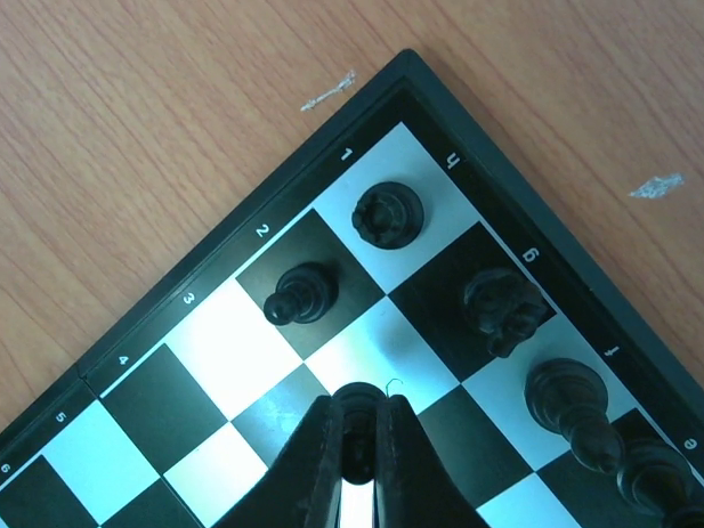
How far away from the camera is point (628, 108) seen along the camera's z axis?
0.119 meters

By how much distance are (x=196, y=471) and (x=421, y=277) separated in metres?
0.093

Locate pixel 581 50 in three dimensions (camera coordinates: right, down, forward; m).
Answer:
(0.063, -0.058, 0.120)

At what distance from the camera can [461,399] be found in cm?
12.1

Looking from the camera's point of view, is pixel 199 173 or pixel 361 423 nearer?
pixel 361 423

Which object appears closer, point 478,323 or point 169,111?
point 478,323

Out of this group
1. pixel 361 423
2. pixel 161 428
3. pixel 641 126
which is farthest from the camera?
pixel 161 428

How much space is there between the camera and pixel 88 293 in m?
0.158

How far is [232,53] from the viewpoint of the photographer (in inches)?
5.40

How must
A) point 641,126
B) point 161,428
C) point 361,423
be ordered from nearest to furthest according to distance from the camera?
point 361,423 < point 641,126 < point 161,428

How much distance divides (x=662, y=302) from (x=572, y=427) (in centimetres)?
5.6

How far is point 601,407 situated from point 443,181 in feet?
0.219

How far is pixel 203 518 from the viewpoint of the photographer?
0.463ft

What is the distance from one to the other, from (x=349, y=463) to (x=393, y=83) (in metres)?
0.090

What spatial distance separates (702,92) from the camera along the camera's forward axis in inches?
4.55

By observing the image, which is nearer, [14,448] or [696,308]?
[696,308]

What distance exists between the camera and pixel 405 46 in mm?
128

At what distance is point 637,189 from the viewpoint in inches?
4.78

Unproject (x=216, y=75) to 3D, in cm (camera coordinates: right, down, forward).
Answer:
(-4.2, -5.9, 13.9)

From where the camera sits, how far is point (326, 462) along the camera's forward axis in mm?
66

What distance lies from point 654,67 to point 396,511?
128 millimetres

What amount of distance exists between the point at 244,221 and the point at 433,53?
0.072m

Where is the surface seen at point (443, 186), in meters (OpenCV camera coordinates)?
(0.024, -0.020, 0.115)
